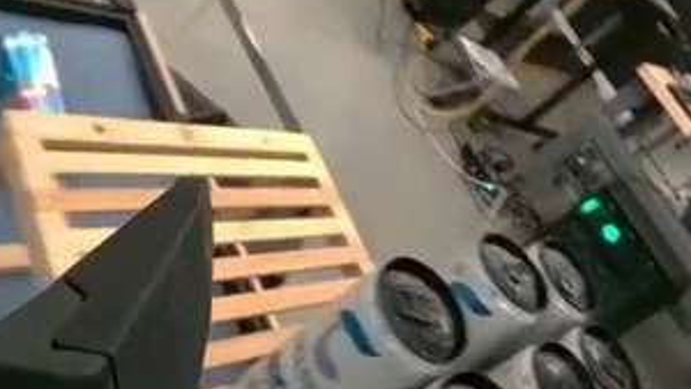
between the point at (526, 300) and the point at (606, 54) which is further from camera point at (606, 54)
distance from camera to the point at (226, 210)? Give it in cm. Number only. 54.7
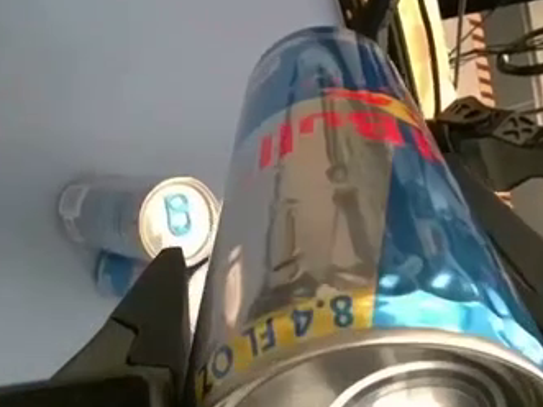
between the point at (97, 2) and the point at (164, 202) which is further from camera point at (97, 2)
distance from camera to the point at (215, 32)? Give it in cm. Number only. 45.5
